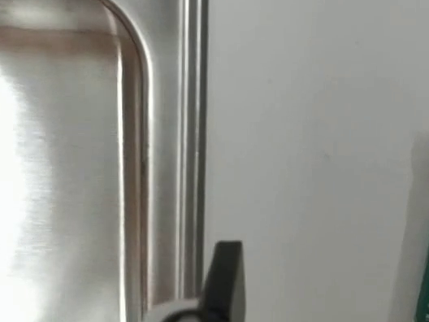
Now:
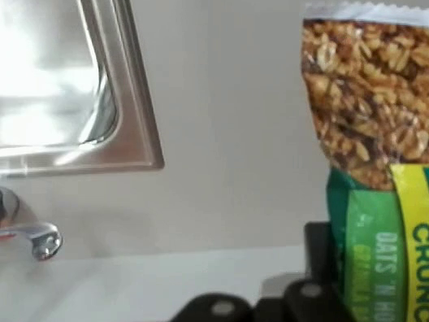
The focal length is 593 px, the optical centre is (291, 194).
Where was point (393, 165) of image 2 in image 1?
moved
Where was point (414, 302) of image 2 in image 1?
moved
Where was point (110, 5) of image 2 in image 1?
[172, 265]
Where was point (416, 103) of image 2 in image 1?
moved
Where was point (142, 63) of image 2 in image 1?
out of view
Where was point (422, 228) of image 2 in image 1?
moved
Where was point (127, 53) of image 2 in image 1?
out of view
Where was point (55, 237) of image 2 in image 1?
out of view
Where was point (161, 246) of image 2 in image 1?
out of view
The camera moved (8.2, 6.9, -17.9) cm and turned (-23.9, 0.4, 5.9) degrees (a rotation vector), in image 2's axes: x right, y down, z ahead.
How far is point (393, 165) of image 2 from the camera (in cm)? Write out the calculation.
In image 1: it moved, so can't triangulate
Depth ≈ 14.2 cm
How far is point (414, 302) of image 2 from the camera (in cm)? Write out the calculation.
In image 1: it moved, so can't triangulate
Depth ≈ 14.6 cm
